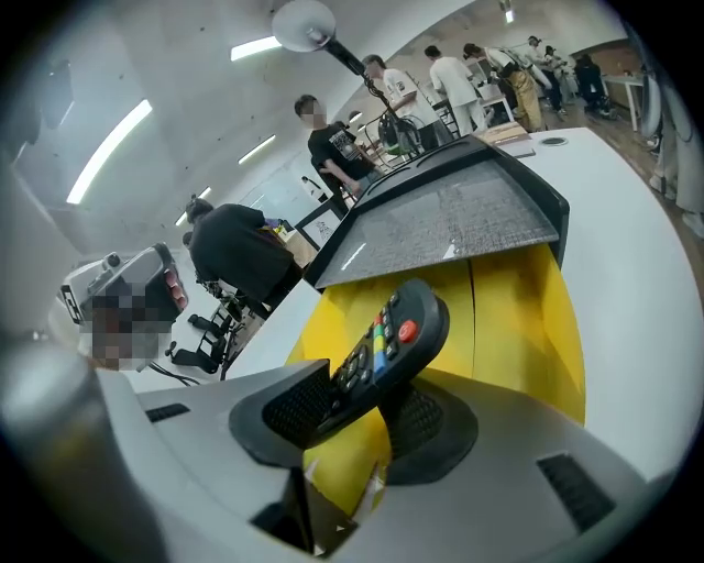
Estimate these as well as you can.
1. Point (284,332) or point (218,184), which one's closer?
point (284,332)
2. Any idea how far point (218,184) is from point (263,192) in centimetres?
149.8
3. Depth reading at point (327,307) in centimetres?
18.1
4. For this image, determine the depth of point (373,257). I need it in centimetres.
13.8
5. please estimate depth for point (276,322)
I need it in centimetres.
35.3
